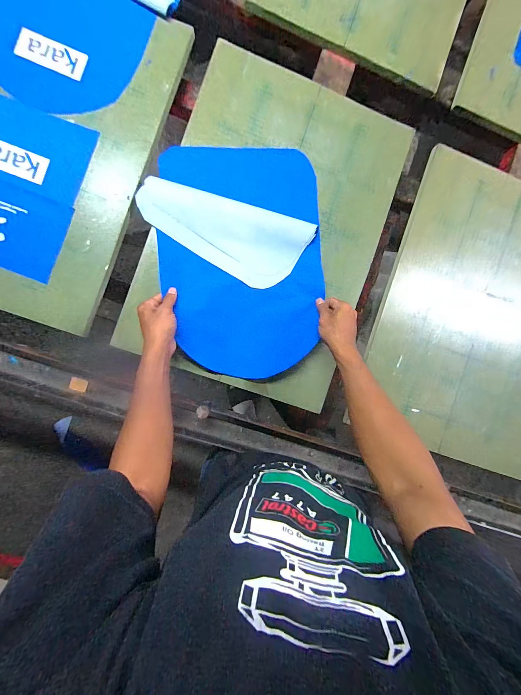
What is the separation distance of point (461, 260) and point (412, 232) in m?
0.132

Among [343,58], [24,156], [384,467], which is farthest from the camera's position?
[343,58]

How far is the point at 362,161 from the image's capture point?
0.589 meters

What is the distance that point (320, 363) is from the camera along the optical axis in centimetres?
59.1

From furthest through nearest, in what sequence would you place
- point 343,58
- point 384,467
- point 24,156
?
point 343,58, point 24,156, point 384,467

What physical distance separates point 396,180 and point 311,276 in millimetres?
279

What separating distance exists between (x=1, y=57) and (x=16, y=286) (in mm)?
437

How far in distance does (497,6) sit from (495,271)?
1.919ft

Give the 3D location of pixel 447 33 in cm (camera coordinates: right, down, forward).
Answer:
(40.6, -68.1, 60.1)

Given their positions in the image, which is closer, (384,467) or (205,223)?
(384,467)

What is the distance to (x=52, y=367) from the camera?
53.9cm

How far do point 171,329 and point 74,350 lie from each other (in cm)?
22.3

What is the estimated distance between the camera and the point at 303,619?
199 millimetres

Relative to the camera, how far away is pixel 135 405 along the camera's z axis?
0.424m

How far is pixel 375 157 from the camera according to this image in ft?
1.933

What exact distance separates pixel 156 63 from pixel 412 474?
0.846m

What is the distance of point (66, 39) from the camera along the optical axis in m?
0.536

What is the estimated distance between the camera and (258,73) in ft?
1.810

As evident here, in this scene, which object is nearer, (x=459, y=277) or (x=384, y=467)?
(x=384, y=467)

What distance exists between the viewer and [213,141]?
0.557 metres

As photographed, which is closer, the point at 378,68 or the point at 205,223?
the point at 205,223

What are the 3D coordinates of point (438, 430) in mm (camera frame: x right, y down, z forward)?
(407, 190, 632)

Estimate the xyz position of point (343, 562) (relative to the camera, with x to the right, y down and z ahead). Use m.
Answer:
(0.076, 0.198, 0.256)
